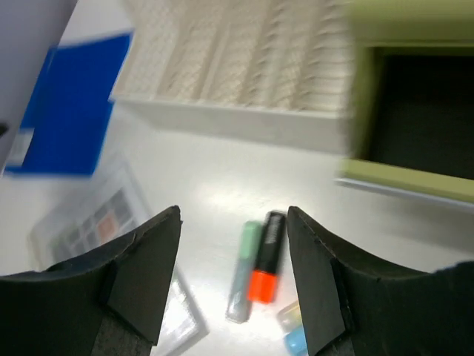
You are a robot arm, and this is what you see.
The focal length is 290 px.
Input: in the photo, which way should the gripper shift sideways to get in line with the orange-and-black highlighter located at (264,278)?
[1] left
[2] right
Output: 2
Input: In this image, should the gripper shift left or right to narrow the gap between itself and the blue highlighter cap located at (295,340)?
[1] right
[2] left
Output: 1
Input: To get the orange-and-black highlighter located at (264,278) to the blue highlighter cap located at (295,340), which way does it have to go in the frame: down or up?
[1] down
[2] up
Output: 1
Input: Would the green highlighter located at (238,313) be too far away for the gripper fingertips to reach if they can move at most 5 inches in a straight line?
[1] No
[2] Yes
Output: 2
